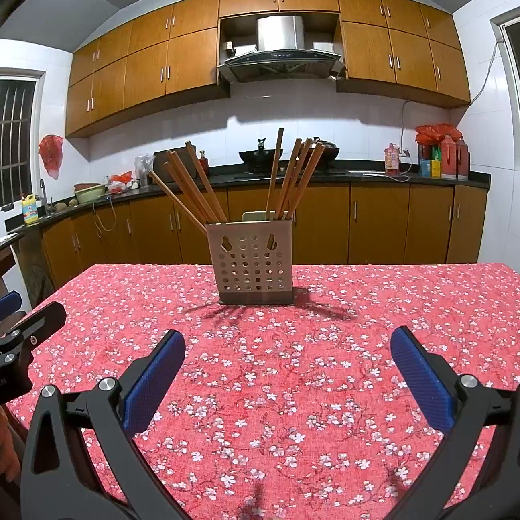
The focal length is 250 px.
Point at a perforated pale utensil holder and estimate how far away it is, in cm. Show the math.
Position in the image: (249, 252)
Endpoints: (212, 263), (291, 262)
Span in the image = sqrt((291 - 212)^2 + (263 - 262)^2) = 79 px
Real span: about 12.7 cm
Depth = focal length * real span / span in the image = 250 * 12.7 / 79 = 40.2 cm
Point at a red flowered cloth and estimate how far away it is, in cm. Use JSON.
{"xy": [287, 412], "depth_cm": 21.5}
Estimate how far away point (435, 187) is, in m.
1.426
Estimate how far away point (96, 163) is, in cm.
185.7
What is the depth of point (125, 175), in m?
1.851
